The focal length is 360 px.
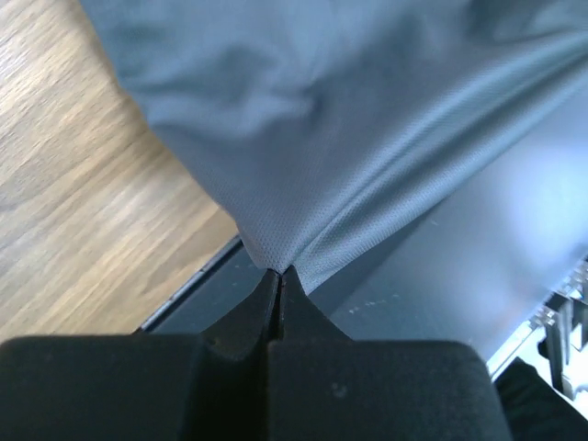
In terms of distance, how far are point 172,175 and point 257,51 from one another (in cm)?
8.8

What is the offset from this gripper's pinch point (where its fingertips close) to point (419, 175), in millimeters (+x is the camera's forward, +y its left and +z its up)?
(12, -61, 41)

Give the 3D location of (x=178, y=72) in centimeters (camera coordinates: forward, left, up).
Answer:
(19.3, 6.4, 8.3)

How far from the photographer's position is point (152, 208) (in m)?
0.217

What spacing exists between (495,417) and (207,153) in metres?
0.175

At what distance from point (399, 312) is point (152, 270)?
27.2cm

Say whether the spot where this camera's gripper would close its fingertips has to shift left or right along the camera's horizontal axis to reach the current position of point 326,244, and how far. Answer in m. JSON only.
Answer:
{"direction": "right", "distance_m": 0.018}

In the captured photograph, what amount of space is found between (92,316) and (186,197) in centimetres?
9.6

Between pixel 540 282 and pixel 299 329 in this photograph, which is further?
pixel 540 282

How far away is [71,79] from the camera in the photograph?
0.172m

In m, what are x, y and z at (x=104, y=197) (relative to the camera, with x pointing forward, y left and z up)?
(0.201, 0.108, 0.016)

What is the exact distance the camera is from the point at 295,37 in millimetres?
215

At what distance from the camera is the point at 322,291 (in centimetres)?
32.0

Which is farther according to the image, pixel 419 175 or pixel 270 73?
pixel 270 73

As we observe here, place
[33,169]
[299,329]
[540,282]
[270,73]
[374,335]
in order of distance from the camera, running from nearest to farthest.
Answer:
[299,329]
[33,169]
[270,73]
[374,335]
[540,282]

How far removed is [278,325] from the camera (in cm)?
8.9

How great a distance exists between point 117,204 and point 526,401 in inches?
30.49

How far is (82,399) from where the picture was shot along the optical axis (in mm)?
30

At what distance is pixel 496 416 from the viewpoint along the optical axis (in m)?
0.030

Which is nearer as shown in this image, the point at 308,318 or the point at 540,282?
the point at 308,318

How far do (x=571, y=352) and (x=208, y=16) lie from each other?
2.730ft

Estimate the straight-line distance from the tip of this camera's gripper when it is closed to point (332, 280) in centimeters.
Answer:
17.9

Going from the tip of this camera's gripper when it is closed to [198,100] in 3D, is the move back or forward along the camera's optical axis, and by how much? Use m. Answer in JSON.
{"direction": "forward", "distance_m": 0.050}

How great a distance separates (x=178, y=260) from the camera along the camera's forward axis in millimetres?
239

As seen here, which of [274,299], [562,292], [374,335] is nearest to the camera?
[274,299]

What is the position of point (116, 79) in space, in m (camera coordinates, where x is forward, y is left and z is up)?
(0.181, 0.091, 0.074)

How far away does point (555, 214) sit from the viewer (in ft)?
1.629
